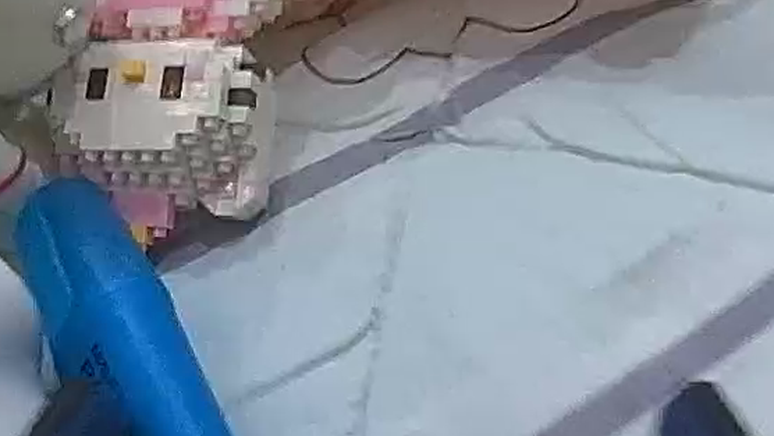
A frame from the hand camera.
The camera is 12.9 cm above the table.
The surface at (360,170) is 0.0 cm above the table.
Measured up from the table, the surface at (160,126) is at 1.9 cm.
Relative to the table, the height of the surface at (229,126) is 1.6 cm.
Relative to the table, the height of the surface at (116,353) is 1.8 cm.
